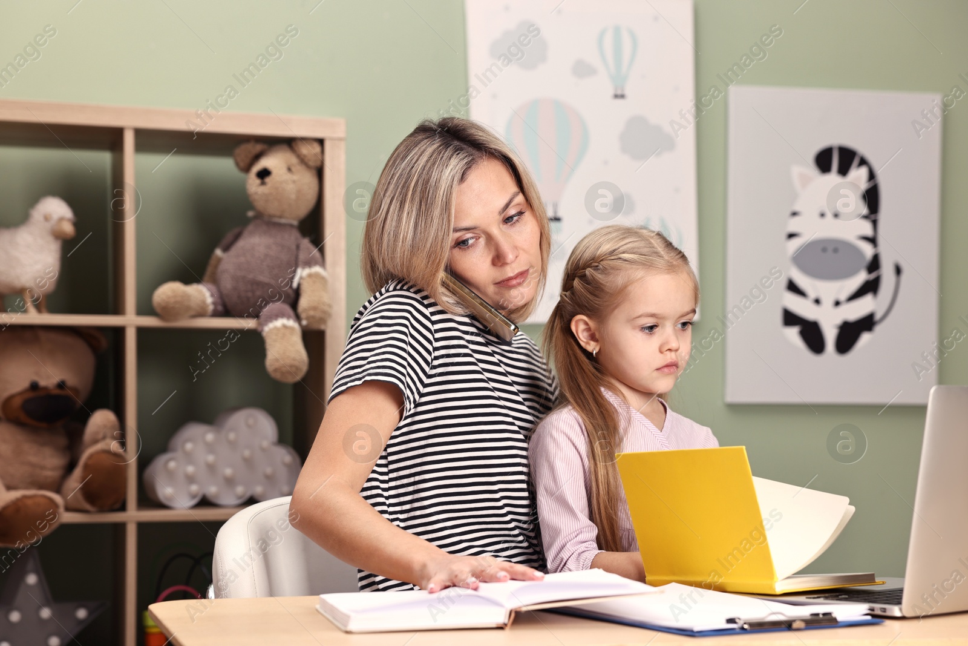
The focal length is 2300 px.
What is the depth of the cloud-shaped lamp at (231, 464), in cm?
425.9
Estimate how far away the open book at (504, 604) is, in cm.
249.0
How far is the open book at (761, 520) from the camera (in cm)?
294.5
